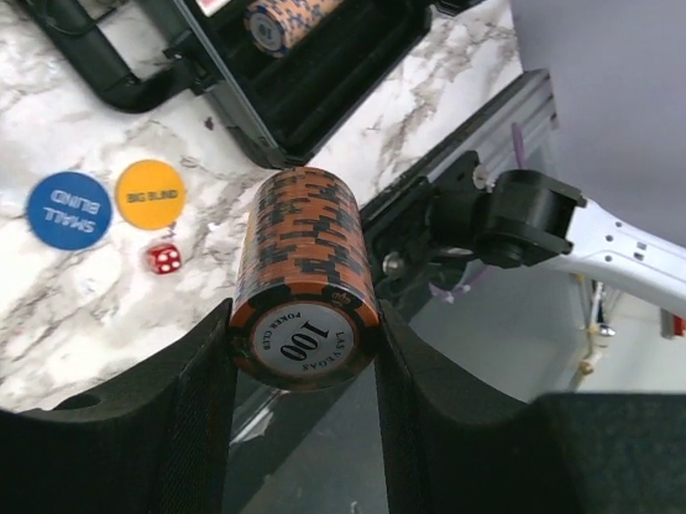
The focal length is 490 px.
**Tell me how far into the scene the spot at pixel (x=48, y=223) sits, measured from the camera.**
From where the picture was taken, the spot at pixel (x=48, y=223) is about 28.7 centimeters away.

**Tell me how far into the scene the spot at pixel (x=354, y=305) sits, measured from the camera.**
From where the picture was taken, the spot at pixel (x=354, y=305) is about 12.0 centimeters away.

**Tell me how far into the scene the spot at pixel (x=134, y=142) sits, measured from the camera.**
From where the picture was taken, the spot at pixel (x=134, y=142) is about 31.8 centimeters away.

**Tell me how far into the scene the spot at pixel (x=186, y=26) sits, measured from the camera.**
From where the picture was taken, the spot at pixel (x=186, y=26) is about 28.7 centimeters away.

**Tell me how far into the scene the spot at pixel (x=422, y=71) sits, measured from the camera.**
From where the picture was taken, the spot at pixel (x=422, y=71) is about 50.8 centimeters away.

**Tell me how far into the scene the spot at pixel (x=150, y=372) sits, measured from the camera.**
From where the picture was taken, the spot at pixel (x=150, y=372) is about 8.9 centimeters away.

